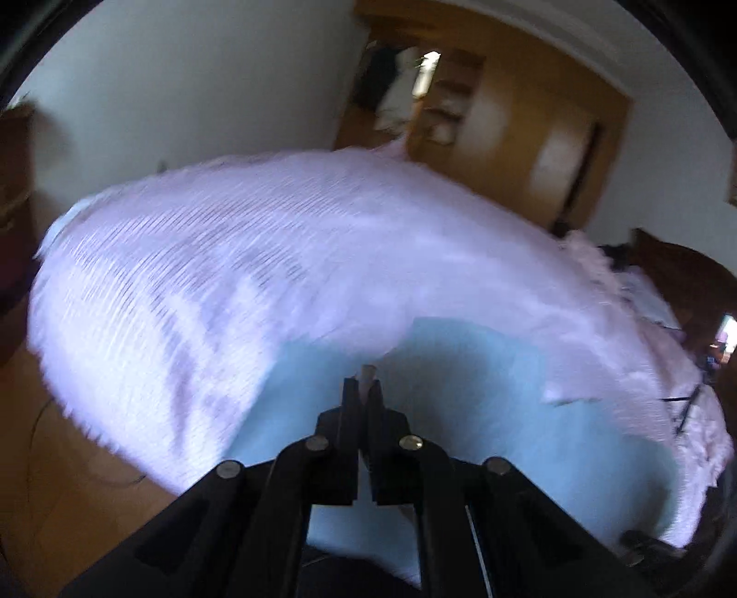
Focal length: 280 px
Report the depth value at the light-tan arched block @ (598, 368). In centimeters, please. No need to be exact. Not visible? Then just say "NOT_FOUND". NOT_FOUND
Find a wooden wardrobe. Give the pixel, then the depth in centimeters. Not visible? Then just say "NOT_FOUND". (530, 115), 183 cm
